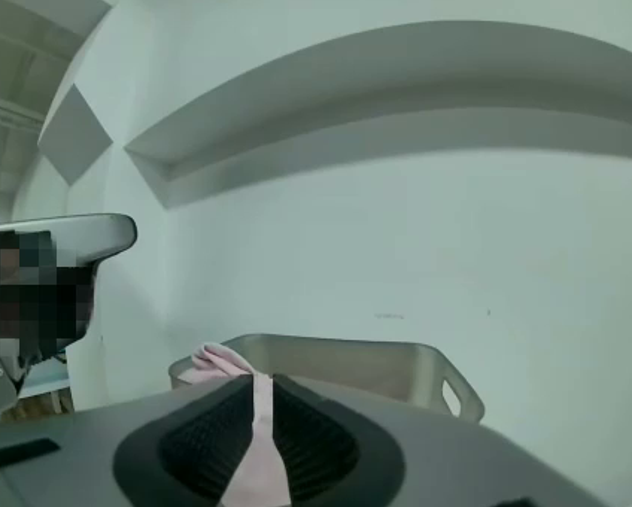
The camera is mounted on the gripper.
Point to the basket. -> (383, 364)
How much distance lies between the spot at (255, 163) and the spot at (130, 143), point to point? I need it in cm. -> 34.3
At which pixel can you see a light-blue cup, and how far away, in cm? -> no light-blue cup in this image
